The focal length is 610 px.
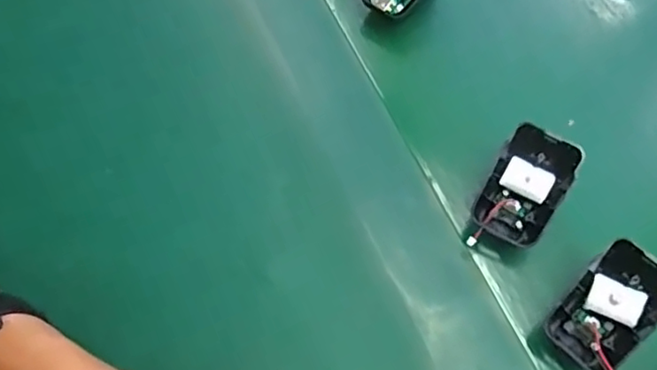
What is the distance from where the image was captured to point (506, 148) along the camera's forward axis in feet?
1.21

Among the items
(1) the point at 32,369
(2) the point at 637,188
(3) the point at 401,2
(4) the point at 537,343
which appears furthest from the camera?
(2) the point at 637,188

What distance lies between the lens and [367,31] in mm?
464

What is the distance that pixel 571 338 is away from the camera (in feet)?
1.11

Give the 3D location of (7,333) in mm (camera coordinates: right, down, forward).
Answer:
(-143, 66, 271)

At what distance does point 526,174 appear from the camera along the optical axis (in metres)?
0.37

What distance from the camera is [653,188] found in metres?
0.68

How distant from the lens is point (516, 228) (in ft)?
1.20

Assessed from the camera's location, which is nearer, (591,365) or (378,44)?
(591,365)

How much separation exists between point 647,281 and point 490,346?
92 millimetres

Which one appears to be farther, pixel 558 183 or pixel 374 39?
pixel 374 39

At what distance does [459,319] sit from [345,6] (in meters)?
0.26

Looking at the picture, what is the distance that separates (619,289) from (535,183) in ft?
0.25

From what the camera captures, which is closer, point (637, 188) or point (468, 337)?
point (468, 337)

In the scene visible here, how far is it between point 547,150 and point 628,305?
0.10 metres

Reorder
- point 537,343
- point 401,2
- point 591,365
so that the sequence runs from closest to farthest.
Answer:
point 591,365 → point 537,343 → point 401,2

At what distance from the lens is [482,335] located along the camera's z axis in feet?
1.11

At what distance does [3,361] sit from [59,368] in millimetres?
26

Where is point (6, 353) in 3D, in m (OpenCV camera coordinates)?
(-0.139, 0.073, 0.261)

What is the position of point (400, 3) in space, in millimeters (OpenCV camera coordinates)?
(52, -130, 435)

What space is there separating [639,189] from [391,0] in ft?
1.39

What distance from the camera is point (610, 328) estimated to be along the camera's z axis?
33.9 centimetres

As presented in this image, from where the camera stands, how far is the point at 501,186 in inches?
14.66
